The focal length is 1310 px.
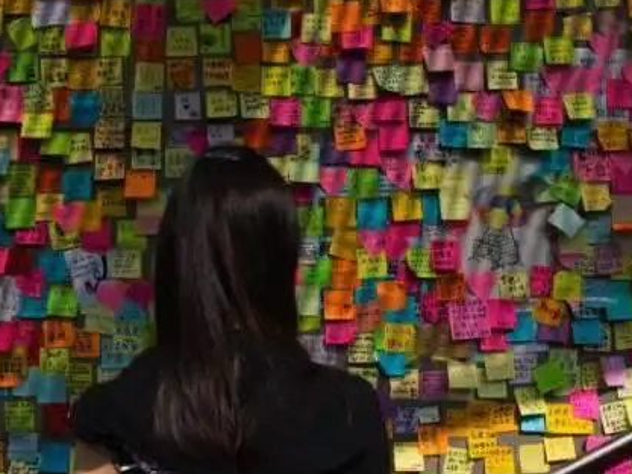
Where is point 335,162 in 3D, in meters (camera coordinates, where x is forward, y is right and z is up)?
(4.32, 0.06, 0.24)

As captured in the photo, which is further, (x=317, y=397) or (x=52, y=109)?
(x=52, y=109)

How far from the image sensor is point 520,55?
4369mm

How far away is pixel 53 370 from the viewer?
4.27 meters

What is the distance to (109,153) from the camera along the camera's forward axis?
4.31 meters

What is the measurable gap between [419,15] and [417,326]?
103 cm

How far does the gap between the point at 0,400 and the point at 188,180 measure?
2575 millimetres

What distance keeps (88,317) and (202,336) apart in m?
2.44

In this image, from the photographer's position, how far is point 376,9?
171 inches

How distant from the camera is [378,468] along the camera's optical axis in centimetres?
206

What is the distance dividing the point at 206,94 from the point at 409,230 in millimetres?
804

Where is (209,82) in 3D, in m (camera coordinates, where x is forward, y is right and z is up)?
(4.31, -0.35, 0.51)

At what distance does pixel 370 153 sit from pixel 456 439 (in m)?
0.98

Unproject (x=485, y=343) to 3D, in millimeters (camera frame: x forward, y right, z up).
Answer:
(4331, 555, -347)

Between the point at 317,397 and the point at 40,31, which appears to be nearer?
the point at 317,397

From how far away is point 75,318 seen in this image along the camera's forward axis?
4.29m

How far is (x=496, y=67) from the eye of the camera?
172 inches

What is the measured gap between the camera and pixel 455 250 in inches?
171

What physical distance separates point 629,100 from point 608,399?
3.24ft

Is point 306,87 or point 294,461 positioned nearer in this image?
point 294,461

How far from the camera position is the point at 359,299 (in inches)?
170
